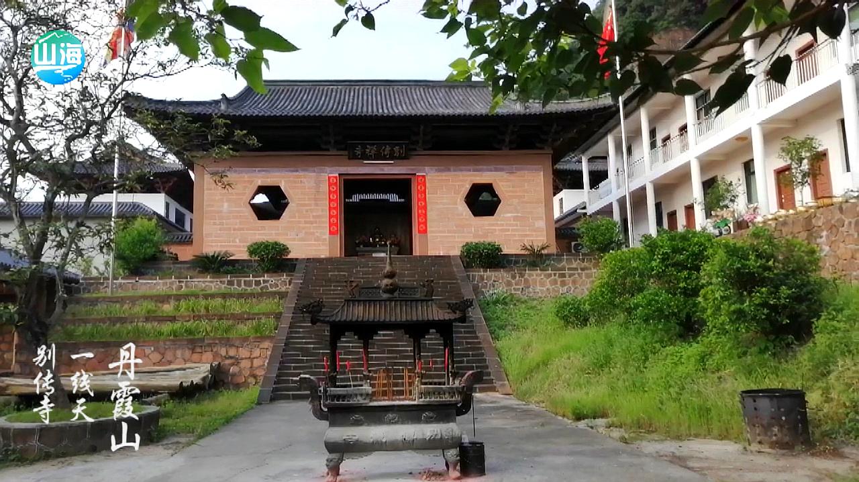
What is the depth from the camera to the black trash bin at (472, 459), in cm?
508.6
